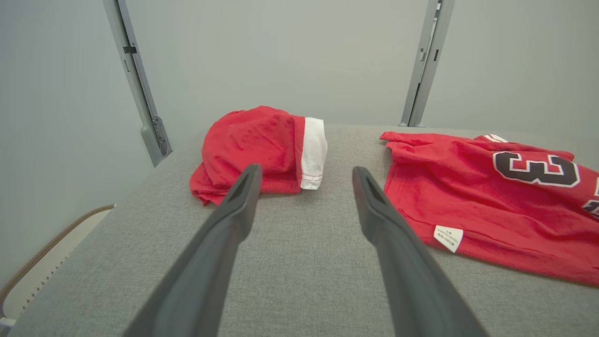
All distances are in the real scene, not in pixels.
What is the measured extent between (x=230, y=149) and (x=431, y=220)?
0.831ft

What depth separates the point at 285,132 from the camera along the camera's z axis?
0.940ft

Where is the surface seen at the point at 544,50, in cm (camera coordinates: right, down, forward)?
(80.2, -36.7, 69.9)

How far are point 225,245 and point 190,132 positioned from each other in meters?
0.968

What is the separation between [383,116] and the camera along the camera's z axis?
859 mm

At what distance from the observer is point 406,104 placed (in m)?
0.834

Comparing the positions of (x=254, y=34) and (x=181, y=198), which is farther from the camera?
(x=254, y=34)

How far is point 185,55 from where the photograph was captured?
783 mm

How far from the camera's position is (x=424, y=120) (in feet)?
2.802

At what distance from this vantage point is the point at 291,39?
74.3 cm

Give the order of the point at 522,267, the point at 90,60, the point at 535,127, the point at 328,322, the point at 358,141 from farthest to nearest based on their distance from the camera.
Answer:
the point at 535,127
the point at 90,60
the point at 358,141
the point at 522,267
the point at 328,322

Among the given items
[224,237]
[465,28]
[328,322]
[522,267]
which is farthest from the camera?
[465,28]

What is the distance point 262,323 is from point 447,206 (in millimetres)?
232

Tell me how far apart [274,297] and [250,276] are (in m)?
0.030

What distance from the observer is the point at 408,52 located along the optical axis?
2.442 ft

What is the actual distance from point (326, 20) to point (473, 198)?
667mm

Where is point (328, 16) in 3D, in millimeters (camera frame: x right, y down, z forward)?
(91, -455, 706)

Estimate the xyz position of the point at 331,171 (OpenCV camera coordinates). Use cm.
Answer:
(4.7, 1.3, 34.3)

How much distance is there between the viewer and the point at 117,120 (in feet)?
2.173

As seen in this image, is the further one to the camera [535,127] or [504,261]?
[535,127]

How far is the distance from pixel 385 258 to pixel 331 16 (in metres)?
0.801

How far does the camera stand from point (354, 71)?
0.784 metres

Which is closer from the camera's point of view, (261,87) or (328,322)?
(328,322)
